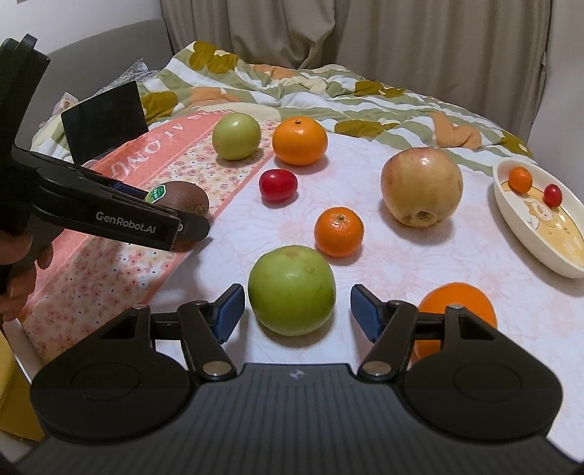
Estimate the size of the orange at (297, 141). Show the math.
Actual size ≈ 5.8 cm
Endpoints: (272, 141), (327, 141)
Apparent size = 327 - 272 = 55 px
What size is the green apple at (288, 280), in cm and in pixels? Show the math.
Actual size ≈ 4.5 cm
Endpoints: (277, 248), (307, 333)
Apparent size = √((307 - 277)² + (333 - 248)²) = 90 px
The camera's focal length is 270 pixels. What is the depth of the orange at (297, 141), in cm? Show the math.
Depth = focal length · actual size / apparent size = 270 · 5.8 / 55 = 28.5 cm
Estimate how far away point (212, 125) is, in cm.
36.4
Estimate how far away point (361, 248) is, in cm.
21.3
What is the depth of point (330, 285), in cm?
13.1
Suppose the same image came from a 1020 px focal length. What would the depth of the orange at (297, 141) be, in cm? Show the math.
Depth = focal length · actual size / apparent size = 1020 · 5.8 / 55 = 107.6 cm
